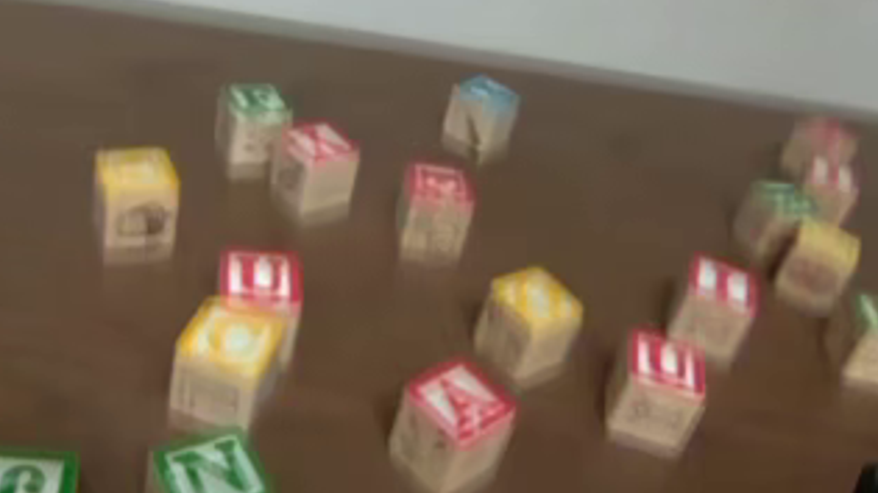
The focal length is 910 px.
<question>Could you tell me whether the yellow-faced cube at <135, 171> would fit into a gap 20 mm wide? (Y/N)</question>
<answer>N</answer>
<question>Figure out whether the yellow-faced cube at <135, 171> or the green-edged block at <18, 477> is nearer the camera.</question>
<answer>green-edged block</answer>
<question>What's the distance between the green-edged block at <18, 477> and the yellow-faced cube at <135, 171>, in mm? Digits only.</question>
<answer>158</answer>
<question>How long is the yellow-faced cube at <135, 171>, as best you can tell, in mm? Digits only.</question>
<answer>48</answer>
